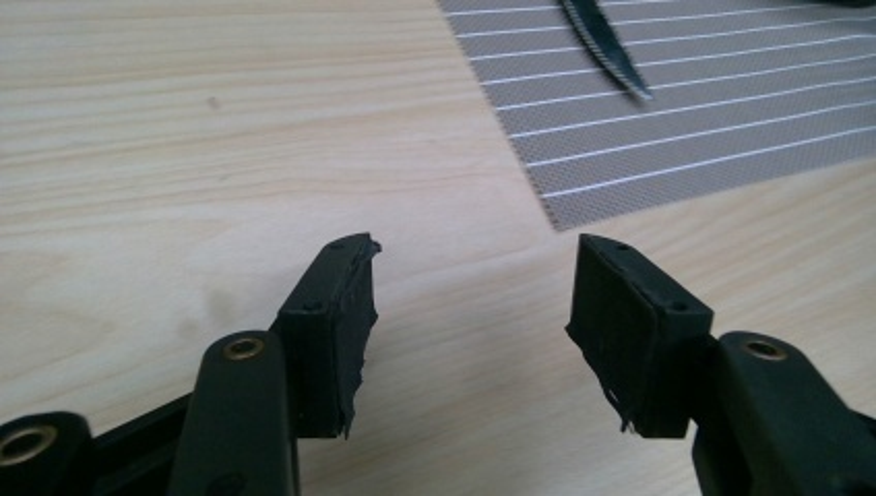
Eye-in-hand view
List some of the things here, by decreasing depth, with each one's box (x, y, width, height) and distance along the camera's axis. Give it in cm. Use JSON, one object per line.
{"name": "gray striped placemat", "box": [440, 0, 436, 229], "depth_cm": 19.1}
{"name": "dark green knife", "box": [560, 0, 93, 99], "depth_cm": 18.6}

